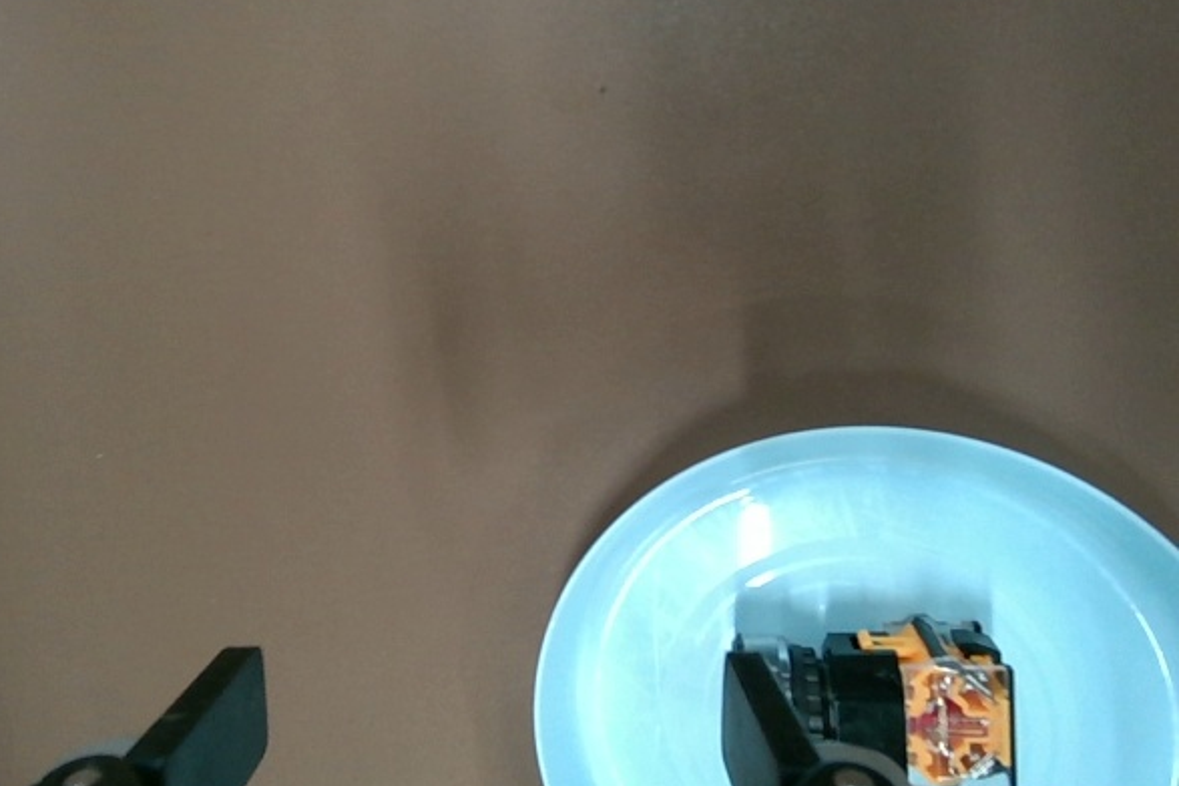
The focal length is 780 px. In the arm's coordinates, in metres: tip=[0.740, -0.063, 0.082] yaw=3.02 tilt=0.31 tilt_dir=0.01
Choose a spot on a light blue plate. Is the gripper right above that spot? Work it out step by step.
Light blue plate: at (657, 594)
Spot straight below the gripper: (573, 588)
Offset right in the image: about 0.022 m
Offset up in the image: about -0.005 m
Image right, in the arm's axes = (cos(yaw), sin(yaw)) = (cos(3.02), sin(3.02)) = (-0.993, 0.121)
Image up, in the arm's axes = (-sin(yaw), cos(yaw)) = (-0.121, -0.993)
Move = offset right * image right + offset up * image up = 0.022 * (-0.993, 0.121) + (-0.005) * (-0.121, -0.993) = (-0.021, 0.008) m
Target = tip + move = (0.740, -0.063) + (-0.021, 0.008) = (0.719, -0.055) m
Length of the move = sqrt((-0.021)^2 + 0.008^2) = 0.022 m
Lined up (within 0.02 m)? 0.022 >= 0.02, so no
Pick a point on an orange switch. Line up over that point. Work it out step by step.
Orange switch: at (896, 696)
Spot straight below the gripper: (573, 588)
Offset right in the image: about 0.086 m
Offset up in the image: about -0.018 m
Image right, in the arm's axes = (cos(yaw), sin(yaw)) = (cos(3.02), sin(3.02)) = (-0.993, 0.121)
Image up, in the arm's axes = (-sin(yaw), cos(yaw)) = (-0.121, -0.993)
Move = offset right * image right + offset up * image up = 0.086 * (-0.993, 0.121) + (-0.018) * (-0.121, -0.993) = (-0.083, 0.028) m
Target = tip + move = (0.740, -0.063) + (-0.083, 0.028) = (0.657, -0.035) m
Length of the move = sqrt((-0.083)^2 + 0.028^2) = 0.088 m
Already lined up (within 0.02 m)? 0.088 >= 0.02, so no
